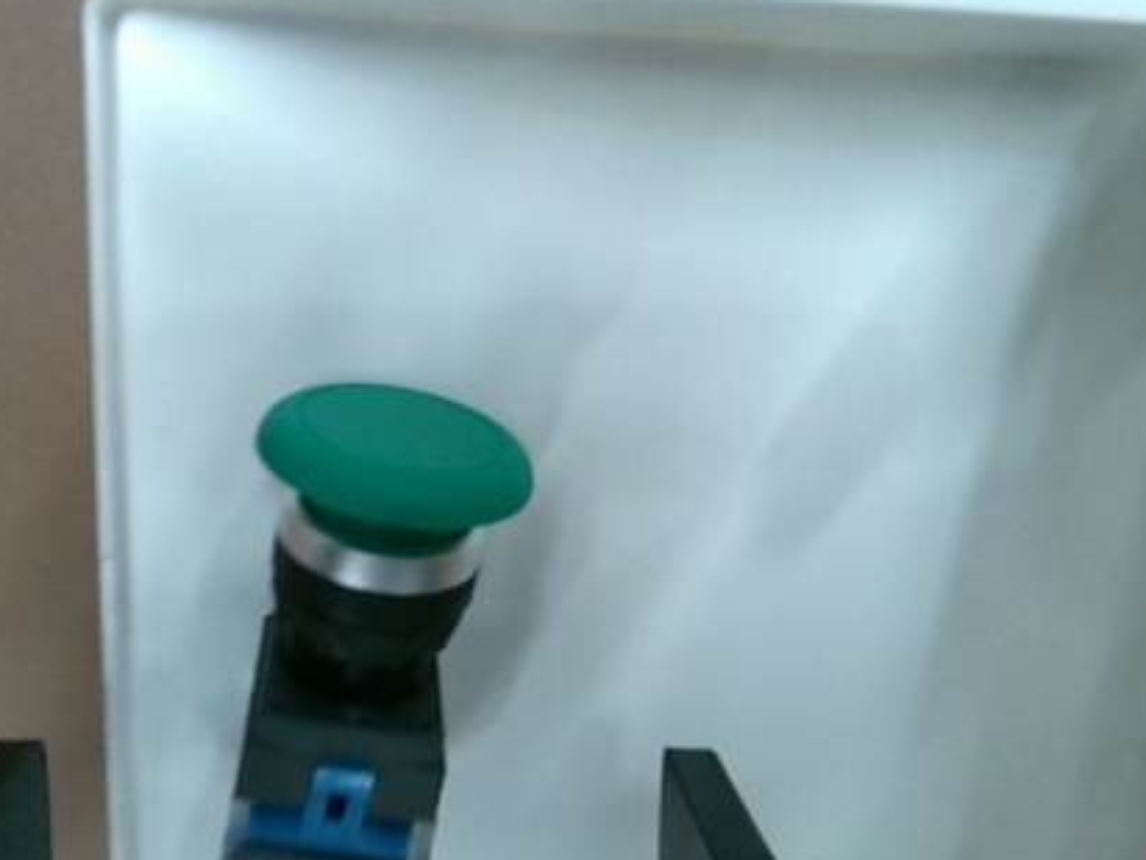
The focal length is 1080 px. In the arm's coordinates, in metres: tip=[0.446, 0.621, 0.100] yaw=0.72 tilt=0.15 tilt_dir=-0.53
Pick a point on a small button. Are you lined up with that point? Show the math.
Small button: pixel (368, 663)
Spot straight below the gripper: (364, 777)
Gap right in the image ≈ 0.001 m
Gap up in the image ≈ 0.026 m
Image right, in the arm's axes = (cos(yaw), sin(yaw)) = (cos(0.72), sin(0.72)) = (0.752, 0.659)
Image up, in the arm's axes = (-sin(yaw), cos(yaw)) = (-0.659, 0.752)
Move = gap right × image right + gap up × image up = 0.001 × (0.752, 0.659) + 0.026 × (-0.659, 0.752) = (-0.016, 0.020) m
Goal = tip + move = (0.446, 0.621) + (-0.016, 0.020) = (0.430, 0.641) m
Distance to move = √((-0.016)² + 0.020²) = 0.026 m
Lined up (within 0.02 m)? 0.026 ≥ 0.02, so no
